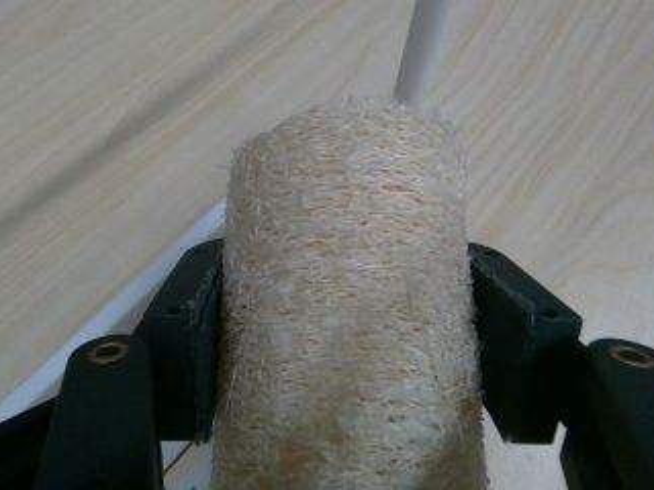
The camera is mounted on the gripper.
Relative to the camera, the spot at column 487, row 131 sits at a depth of 0.181 m.
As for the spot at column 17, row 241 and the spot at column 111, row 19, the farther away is the spot at column 111, row 19.
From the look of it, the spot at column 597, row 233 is 0.165 m from the camera.
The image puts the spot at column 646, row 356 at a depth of 0.068 m.
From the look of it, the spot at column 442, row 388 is 0.057 m from the camera.
